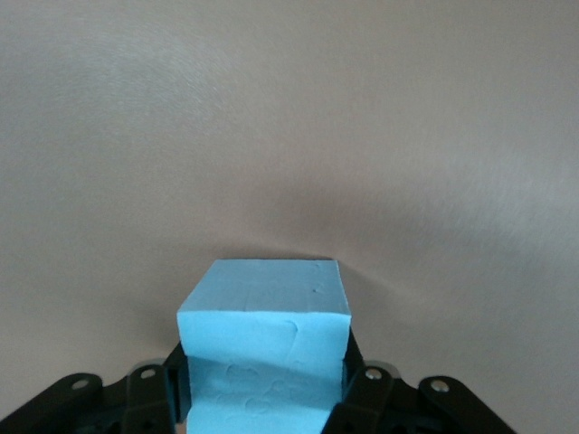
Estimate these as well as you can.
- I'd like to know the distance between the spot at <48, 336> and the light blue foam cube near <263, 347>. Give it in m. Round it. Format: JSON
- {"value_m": 0.15}
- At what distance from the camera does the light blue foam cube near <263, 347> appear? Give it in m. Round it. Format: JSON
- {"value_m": 0.12}
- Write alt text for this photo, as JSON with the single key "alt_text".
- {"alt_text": "A light blue block between black gripper jaws, in front of a plain grey-beige surface."}
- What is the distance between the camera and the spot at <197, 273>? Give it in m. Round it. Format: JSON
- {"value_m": 0.18}
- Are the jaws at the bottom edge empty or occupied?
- They are occupied, with a block between them.
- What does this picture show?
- A light blue block with a few surface dents sits between the black jaws of a gripper, against a plain greyish surface.
